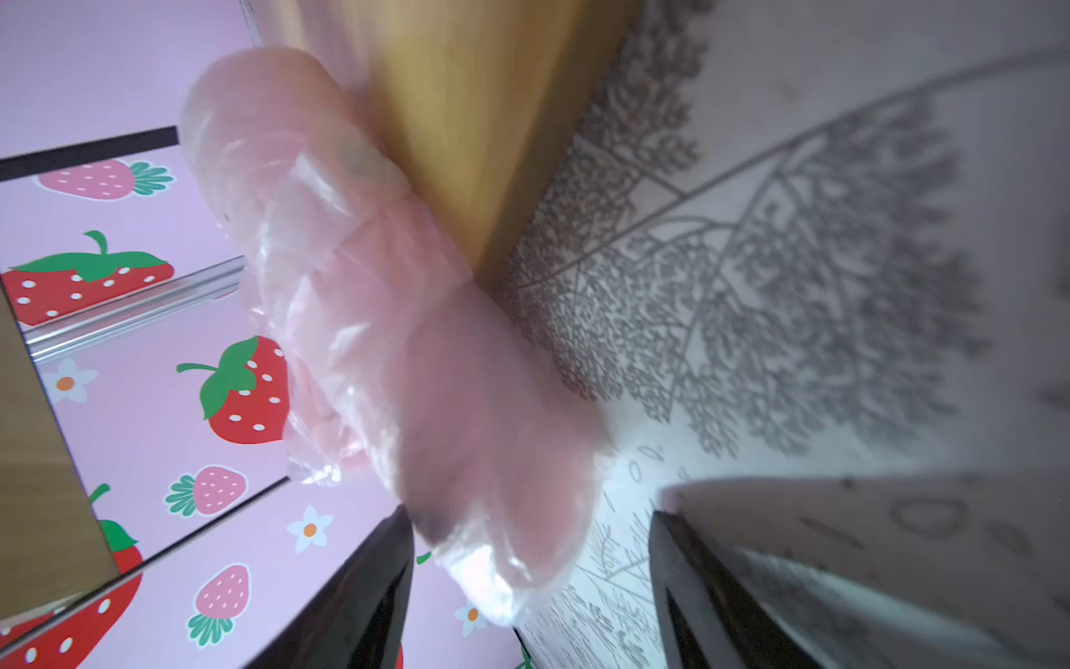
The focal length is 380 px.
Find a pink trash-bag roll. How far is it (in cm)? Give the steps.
Pixel: (269, 161)
Edge pixels: (187, 98), (558, 586)
Span in the image = sqrt((558 - 187)^2 + (586 - 98)^2) = 613 px
Actual span ≈ 14.7 cm
Depth = focal length * actual span / span in the image = 380 * 14.7 / 613 = 9.1 cm
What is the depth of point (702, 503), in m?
0.084
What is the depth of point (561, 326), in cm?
10.1
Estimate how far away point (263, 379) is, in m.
0.627
